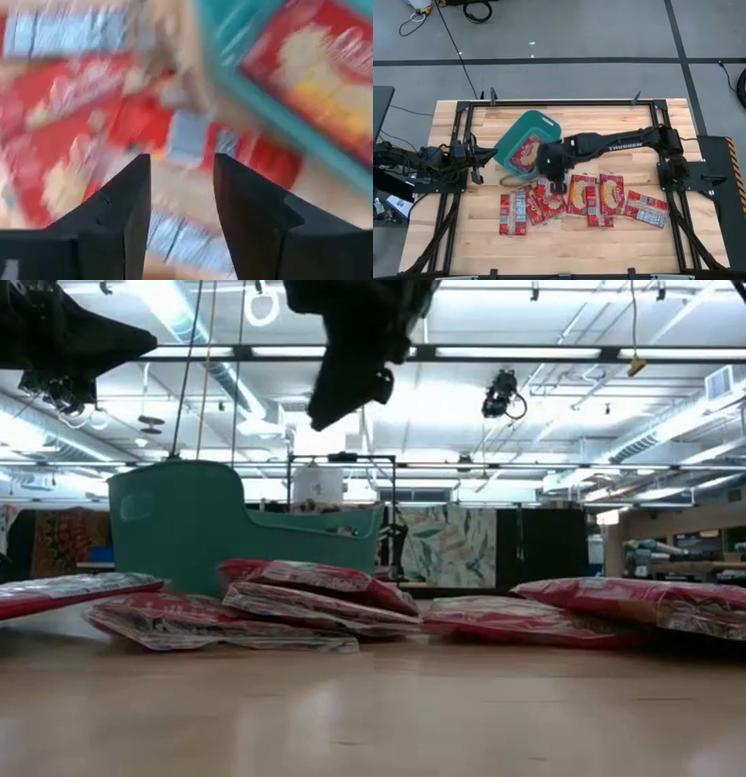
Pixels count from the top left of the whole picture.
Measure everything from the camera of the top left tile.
Query: How far ahead along the tool axis is the bags at (x=61, y=130) from the TCP (inches)? No need to be exact.
Result: roughly 5 inches
Query: Relative to my gripper, is the bags at (x=61, y=130) on the left or the right?
Result: left
